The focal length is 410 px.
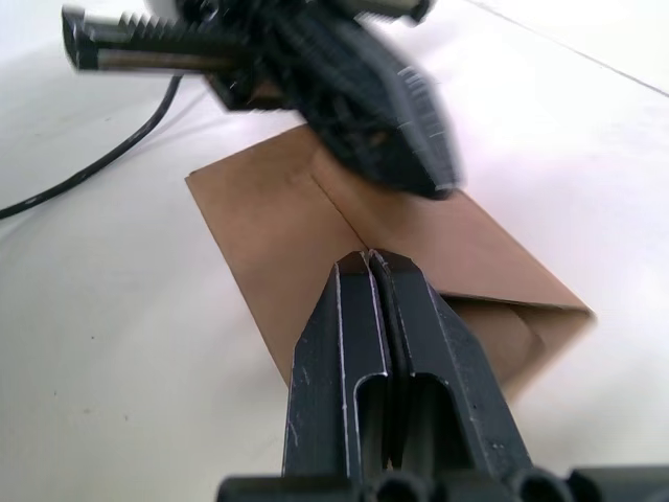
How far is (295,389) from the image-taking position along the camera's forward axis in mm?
60

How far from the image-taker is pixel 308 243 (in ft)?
0.386

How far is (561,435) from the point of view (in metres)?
0.120

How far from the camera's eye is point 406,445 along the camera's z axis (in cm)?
6.5

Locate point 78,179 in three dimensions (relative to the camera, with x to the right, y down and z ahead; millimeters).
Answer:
(-136, -35, 216)

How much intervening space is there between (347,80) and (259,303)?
0.061 metres

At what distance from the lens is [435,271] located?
0.345ft

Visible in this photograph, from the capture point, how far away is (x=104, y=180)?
8.42 inches

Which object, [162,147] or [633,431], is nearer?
[633,431]

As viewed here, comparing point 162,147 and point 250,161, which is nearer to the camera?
point 250,161

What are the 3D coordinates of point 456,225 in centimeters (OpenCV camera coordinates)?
(3.4, -0.6, 11.4)

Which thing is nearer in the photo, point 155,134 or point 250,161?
point 250,161

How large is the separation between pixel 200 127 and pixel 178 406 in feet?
0.502

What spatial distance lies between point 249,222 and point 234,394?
0.062 m

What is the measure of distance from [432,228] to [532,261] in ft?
0.088

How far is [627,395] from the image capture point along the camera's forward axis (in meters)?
0.125

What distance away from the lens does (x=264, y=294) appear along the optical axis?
112mm

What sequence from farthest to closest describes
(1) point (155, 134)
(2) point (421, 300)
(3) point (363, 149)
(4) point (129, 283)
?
(1) point (155, 134), (4) point (129, 283), (3) point (363, 149), (2) point (421, 300)

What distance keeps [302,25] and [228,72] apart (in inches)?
1.28

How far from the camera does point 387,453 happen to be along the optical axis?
0.065 meters

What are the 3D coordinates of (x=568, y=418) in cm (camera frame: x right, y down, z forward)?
(7.0, 5.2, 12.3)

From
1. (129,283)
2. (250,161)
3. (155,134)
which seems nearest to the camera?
(250,161)

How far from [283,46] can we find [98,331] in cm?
13.0
